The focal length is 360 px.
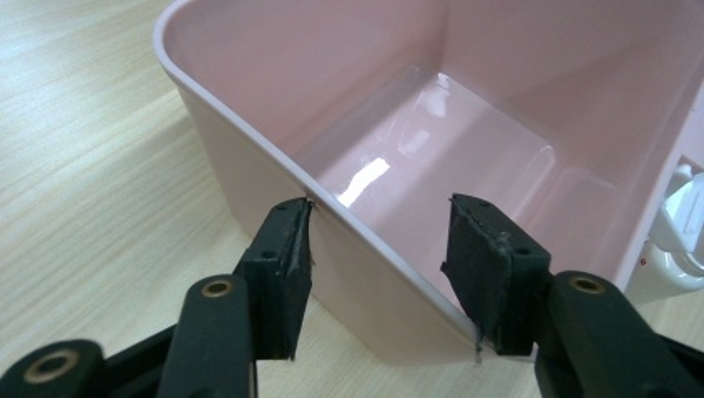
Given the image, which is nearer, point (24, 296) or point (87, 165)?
point (24, 296)

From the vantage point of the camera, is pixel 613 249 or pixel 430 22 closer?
pixel 613 249

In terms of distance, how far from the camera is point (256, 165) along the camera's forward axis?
112mm

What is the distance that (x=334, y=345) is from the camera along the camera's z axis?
19.4 centimetres

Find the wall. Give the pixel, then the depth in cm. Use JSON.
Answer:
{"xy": [249, 141], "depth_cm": 9.9}

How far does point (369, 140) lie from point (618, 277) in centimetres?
19.4

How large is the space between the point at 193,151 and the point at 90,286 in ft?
0.327

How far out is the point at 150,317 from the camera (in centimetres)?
19.1

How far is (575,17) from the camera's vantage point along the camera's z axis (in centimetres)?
21.4

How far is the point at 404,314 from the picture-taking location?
0.101 m

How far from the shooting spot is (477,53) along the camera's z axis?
0.274 meters

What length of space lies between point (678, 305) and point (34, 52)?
1.584 feet

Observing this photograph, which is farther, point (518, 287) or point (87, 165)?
point (87, 165)

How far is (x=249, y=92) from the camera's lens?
0.610ft

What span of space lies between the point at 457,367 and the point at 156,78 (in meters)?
0.285

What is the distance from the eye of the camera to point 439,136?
0.889 feet

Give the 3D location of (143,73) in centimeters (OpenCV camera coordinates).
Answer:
(-15.7, -9.5, 27.1)

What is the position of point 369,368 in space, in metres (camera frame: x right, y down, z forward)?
(0.010, 0.091, 0.191)
